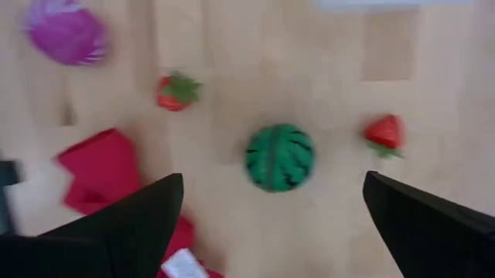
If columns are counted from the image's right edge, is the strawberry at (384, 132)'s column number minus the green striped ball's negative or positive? Negative.
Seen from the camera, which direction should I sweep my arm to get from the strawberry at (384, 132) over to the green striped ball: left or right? Left.
